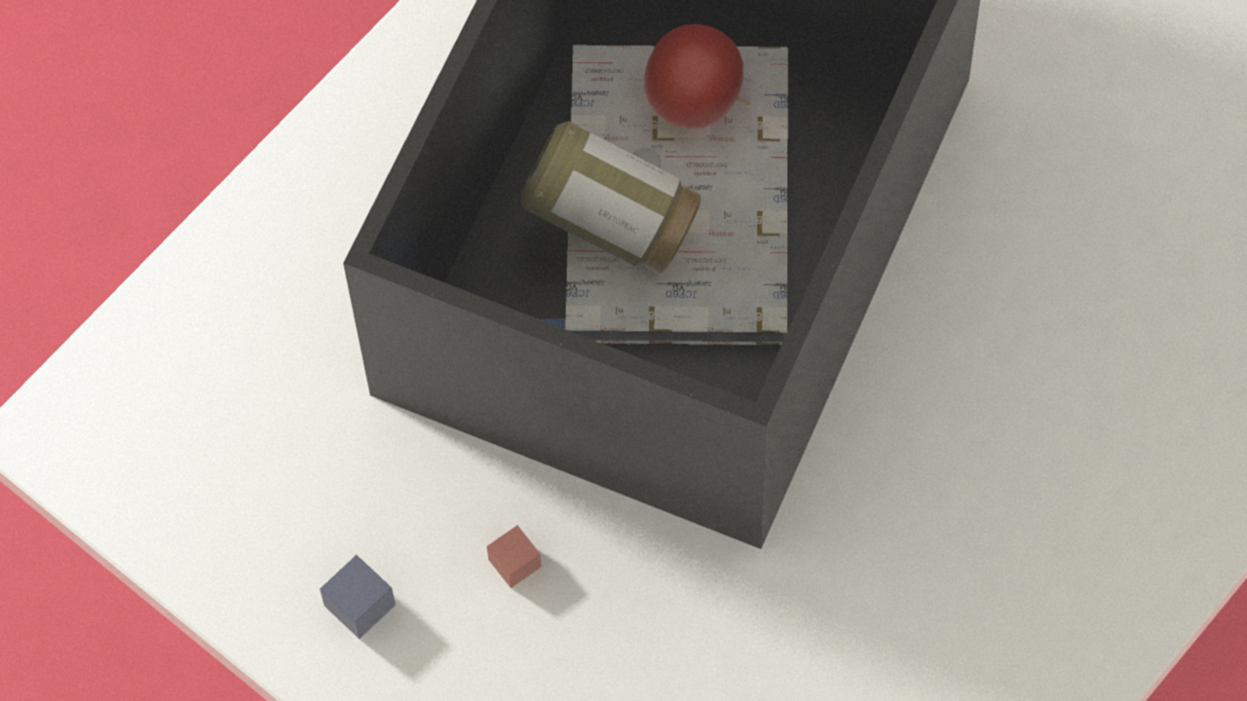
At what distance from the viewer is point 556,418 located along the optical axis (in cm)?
253.7

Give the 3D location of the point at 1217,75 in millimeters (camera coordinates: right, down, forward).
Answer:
(436, -202, 2742)

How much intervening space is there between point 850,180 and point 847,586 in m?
0.31

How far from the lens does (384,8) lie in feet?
11.67

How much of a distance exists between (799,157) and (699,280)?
13.4cm

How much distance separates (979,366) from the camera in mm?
2651

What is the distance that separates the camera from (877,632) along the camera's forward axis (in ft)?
8.44

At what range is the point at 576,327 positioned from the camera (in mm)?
2640

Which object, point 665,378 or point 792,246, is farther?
point 792,246

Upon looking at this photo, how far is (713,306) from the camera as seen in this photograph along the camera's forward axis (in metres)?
2.65

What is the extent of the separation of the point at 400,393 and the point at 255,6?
1.02 meters

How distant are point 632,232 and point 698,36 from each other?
15.6 cm

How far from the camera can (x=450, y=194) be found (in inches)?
102.52

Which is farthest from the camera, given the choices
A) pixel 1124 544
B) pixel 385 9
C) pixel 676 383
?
pixel 385 9

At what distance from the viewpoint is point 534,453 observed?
2.62 meters

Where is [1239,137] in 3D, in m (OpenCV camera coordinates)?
(0.448, -0.155, 2.721)

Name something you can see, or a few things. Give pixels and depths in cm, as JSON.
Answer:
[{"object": "book", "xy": [728, 225], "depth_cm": 267.1}, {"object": "cube", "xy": [358, 596], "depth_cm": 255.2}]
